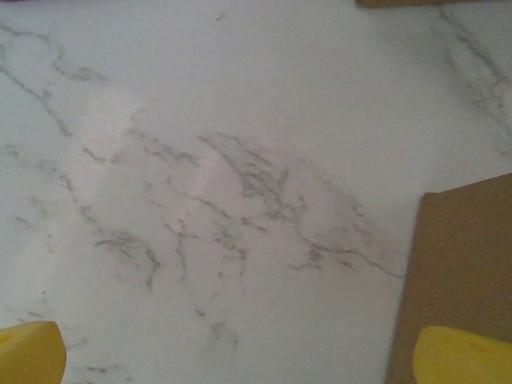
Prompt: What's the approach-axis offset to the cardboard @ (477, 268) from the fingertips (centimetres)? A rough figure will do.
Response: ~3 cm

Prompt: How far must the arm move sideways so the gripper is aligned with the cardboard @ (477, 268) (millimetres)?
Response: Right: 77 mm

